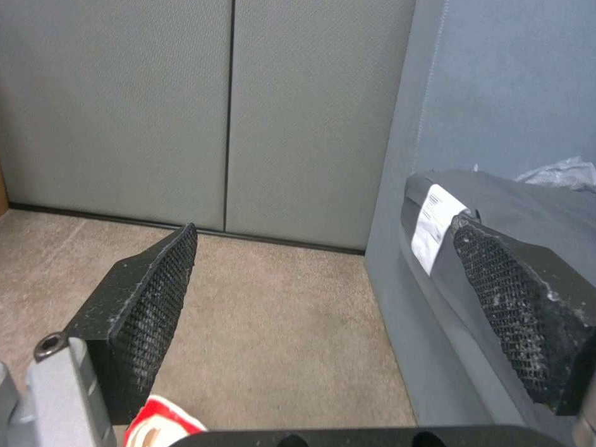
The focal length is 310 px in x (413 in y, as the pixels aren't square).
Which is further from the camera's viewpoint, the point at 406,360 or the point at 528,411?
the point at 406,360

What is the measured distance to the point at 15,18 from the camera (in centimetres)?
68.9

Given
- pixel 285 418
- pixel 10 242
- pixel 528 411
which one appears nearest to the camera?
pixel 528 411

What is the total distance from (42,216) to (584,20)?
1282mm

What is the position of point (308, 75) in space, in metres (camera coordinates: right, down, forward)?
(0.024, -0.270, 0.746)

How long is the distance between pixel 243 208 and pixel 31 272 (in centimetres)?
51.0

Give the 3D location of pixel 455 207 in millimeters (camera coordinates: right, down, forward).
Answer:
(219, -17, 427)

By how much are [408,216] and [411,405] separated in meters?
0.27

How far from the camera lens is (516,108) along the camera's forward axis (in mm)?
601

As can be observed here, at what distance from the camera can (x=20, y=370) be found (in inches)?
20.63

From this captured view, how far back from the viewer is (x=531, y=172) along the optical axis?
636 mm

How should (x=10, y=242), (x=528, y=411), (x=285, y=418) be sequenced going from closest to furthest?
1. (x=528, y=411)
2. (x=285, y=418)
3. (x=10, y=242)

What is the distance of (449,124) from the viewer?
61.7 centimetres

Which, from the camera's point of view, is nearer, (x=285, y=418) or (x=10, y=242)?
(x=285, y=418)

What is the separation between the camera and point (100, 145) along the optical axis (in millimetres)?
819

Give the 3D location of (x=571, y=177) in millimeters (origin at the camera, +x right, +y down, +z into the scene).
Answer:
(551, -69, 612)

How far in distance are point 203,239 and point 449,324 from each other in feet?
2.25

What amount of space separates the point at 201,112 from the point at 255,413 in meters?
0.55

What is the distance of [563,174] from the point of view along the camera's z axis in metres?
0.61

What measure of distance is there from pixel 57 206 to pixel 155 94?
1.349 ft

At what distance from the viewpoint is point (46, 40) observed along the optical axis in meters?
0.71

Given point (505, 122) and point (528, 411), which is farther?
point (505, 122)

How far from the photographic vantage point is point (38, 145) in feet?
2.67
